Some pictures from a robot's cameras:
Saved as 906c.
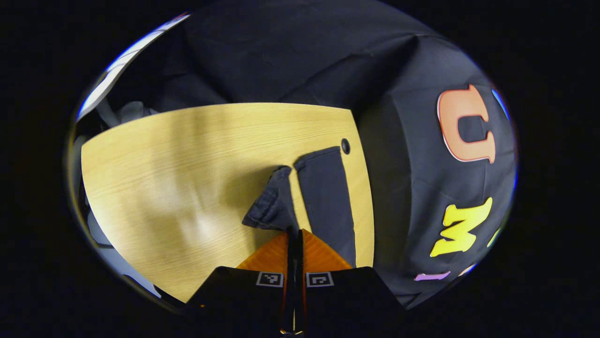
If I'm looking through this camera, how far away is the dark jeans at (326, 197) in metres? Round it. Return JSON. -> {"result_m": 0.35}
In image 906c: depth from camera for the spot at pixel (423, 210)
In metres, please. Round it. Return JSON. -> {"result_m": 0.42}
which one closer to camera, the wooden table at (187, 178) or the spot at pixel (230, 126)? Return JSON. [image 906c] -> {"result": "wooden table at (187, 178)"}
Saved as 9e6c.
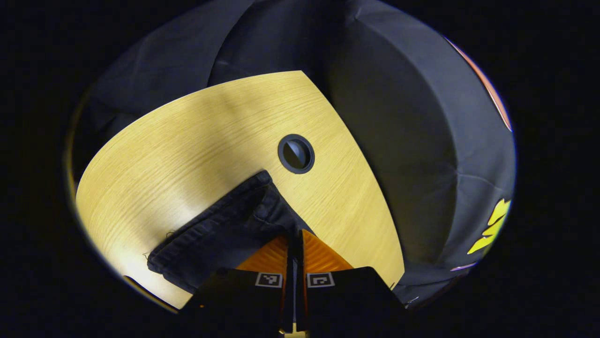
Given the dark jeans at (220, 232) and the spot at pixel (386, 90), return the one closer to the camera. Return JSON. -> {"result": "dark jeans at (220, 232)"}
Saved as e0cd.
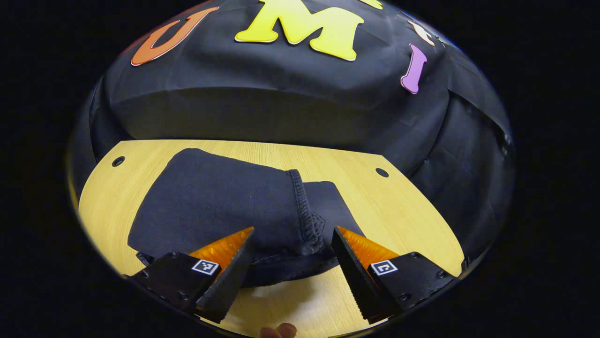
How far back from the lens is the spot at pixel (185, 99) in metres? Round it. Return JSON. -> {"result_m": 0.26}
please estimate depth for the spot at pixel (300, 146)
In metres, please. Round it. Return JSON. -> {"result_m": 0.47}
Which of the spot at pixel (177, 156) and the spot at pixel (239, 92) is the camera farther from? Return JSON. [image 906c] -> {"result": "spot at pixel (239, 92)"}
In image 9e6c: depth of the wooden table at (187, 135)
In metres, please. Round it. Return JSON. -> {"result_m": 0.12}
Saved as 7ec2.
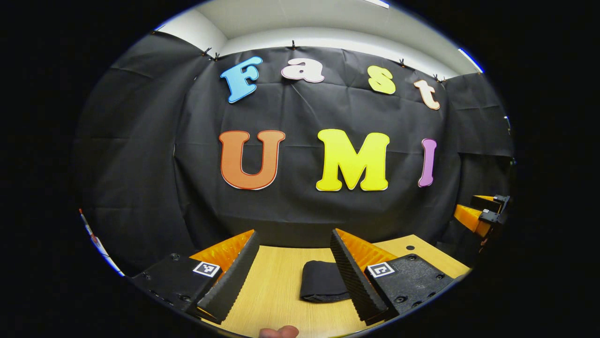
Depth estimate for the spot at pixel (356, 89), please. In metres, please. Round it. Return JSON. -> {"result_m": 0.59}
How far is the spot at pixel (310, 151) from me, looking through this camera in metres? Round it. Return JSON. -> {"result_m": 0.61}
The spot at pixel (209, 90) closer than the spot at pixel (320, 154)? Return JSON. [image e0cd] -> {"result": true}
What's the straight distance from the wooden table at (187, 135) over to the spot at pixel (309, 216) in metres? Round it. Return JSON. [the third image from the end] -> {"result_m": 0.18}
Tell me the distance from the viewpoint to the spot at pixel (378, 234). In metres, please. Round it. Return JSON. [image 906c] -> {"result_m": 0.60}
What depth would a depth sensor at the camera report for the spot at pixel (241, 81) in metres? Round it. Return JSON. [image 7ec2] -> {"result_m": 0.62}
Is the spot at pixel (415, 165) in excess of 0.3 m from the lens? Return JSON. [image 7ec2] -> {"result": true}
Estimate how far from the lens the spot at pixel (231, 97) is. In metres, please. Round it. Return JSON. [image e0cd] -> {"result_m": 0.31}
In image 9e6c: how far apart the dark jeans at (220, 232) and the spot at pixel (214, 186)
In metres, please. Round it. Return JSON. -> {"result_m": 0.05}
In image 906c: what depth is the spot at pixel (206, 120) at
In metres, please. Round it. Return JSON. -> {"result_m": 0.18}
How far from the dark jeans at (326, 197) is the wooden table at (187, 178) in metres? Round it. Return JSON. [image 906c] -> {"result_m": 0.29}
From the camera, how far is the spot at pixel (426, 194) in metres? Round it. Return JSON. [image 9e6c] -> {"result_m": 0.24}
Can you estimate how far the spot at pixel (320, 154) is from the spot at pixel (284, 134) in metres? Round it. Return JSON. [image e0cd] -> {"result_m": 0.13}
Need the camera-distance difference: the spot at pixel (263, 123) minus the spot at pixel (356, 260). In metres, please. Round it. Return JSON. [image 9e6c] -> {"result_m": -0.06}
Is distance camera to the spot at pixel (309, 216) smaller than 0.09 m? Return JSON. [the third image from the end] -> {"result": false}
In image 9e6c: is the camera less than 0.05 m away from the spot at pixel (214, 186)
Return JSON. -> {"result": false}
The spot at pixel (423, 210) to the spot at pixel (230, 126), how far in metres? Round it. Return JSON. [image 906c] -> {"result_m": 0.68}
